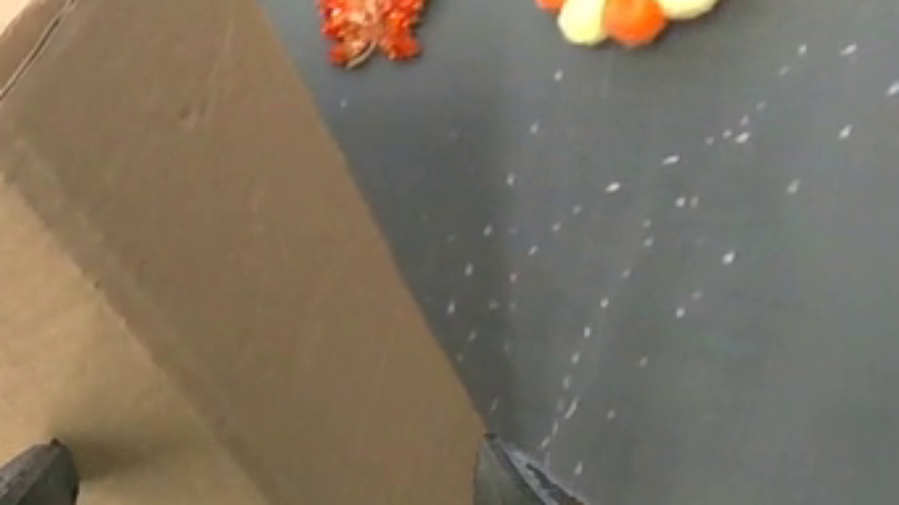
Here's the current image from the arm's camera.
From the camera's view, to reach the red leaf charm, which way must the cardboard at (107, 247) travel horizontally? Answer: right
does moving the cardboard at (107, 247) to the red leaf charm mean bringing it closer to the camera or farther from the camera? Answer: farther
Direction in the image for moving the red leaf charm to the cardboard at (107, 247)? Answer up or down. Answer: down
